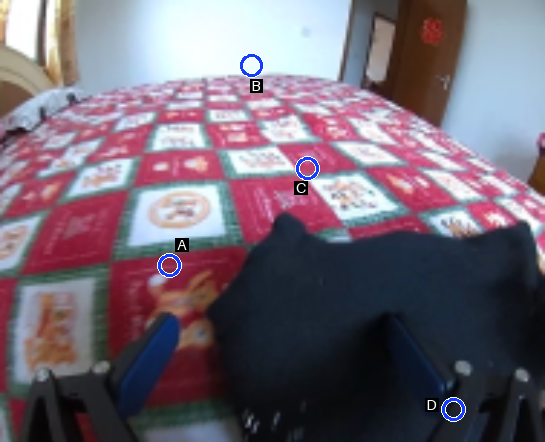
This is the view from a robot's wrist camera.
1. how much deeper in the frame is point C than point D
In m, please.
0.233
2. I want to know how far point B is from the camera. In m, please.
1.781
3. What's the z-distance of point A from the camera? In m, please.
0.138
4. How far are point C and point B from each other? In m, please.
1.973
